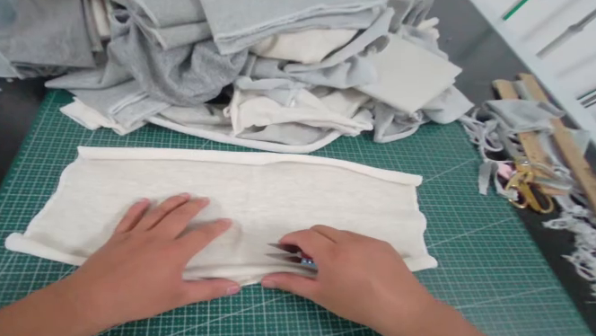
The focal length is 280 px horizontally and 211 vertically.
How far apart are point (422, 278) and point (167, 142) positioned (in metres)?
0.36

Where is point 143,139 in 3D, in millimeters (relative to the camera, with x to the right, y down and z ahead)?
(-189, -48, 322)

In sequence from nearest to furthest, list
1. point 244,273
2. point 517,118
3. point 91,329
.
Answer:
point 91,329 < point 244,273 < point 517,118

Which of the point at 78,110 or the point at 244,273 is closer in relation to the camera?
the point at 244,273

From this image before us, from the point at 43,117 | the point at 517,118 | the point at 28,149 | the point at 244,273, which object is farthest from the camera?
the point at 517,118

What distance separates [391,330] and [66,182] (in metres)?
0.34

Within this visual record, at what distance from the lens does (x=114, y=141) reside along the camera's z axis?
30.7 cm

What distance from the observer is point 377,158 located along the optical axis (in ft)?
1.37

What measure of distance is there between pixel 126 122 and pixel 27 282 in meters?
0.24

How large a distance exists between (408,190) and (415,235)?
81 mm

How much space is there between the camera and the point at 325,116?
1.255 feet

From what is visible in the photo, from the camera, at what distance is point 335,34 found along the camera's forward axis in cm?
36.1

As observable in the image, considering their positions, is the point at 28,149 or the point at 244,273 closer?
the point at 244,273

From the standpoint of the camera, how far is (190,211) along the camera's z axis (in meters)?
0.25

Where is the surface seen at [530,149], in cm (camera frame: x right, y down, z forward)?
(34.8, -2.9, 52.3)

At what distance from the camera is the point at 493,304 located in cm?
30.8

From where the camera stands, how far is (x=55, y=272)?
19.0cm

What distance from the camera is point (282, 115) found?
37.2 cm

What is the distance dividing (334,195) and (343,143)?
0.12 meters

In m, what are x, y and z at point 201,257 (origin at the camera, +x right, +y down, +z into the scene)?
(-0.092, 0.113, 0.238)

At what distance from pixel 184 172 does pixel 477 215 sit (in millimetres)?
373

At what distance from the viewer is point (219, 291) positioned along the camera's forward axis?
0.21 m
